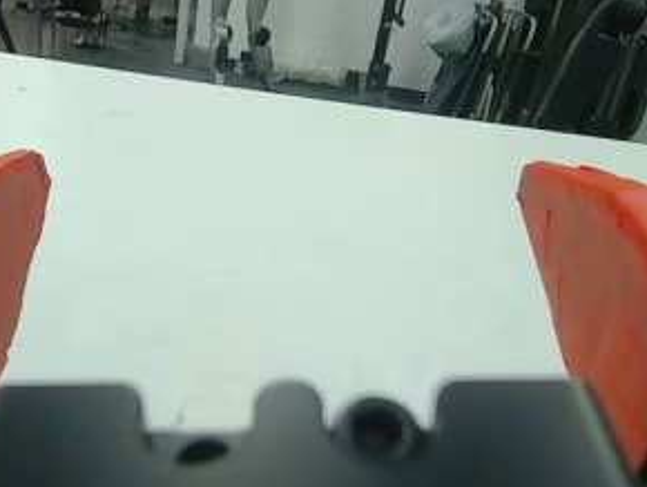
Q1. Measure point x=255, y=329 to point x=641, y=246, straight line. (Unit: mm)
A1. 203 mm

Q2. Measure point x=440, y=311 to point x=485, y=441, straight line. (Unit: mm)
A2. 271 mm

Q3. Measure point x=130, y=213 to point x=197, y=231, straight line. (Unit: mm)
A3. 39 mm

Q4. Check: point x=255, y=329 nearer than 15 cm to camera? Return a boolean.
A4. false

